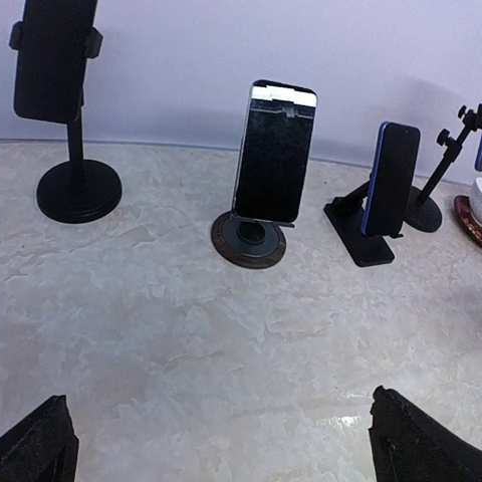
| the low stand @ x=253, y=245 left-right relation to gripper | right |
| shift to point the fingers at the black phone @ x=278, y=133 | right: 62 millimetres / up: 34 millimetres |
| measured fingertip distance to the black stand @ x=368, y=250 | 417 millimetres |
| measured depth of the black phone @ x=278, y=133 | 346 millimetres |
| fingertip advance needed to reach the low stand @ x=253, y=245 | 311 millimetres |
